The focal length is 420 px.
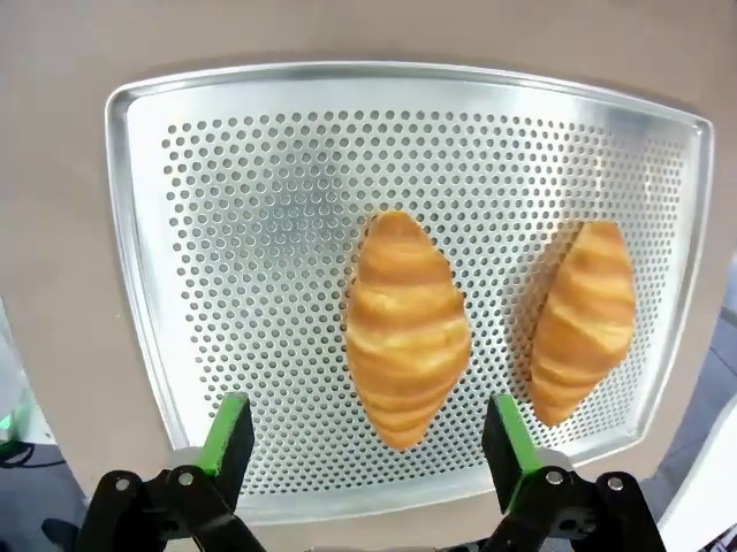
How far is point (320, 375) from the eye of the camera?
9.85 inches

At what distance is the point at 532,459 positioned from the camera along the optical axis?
0.10m

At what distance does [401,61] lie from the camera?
19.6 centimetres

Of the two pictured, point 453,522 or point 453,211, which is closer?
point 453,211

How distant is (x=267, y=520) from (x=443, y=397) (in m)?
0.17

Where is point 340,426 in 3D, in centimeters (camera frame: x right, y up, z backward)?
(-1.9, -9.4, -26.7)

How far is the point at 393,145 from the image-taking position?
210 mm

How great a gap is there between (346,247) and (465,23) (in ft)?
0.47

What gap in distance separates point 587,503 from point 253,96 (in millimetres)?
213

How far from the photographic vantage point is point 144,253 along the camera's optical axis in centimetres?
20.6

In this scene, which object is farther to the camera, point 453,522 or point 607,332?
point 453,522

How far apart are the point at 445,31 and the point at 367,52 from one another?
0.146ft

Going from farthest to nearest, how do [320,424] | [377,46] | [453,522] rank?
1. [453,522]
2. [320,424]
3. [377,46]

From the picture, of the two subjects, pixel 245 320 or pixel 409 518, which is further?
pixel 409 518

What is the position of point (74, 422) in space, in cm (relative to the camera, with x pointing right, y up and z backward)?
(-21.4, -10.0, -23.7)

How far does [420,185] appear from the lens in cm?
22.0

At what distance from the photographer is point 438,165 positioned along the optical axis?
218mm

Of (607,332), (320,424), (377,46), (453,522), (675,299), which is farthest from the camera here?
(453,522)

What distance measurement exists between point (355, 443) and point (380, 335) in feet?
0.38

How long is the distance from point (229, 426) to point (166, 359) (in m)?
0.14

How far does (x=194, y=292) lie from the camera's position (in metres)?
0.22

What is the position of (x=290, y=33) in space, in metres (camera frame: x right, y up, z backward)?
(-0.040, 0.127, -0.182)

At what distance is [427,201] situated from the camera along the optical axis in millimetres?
226
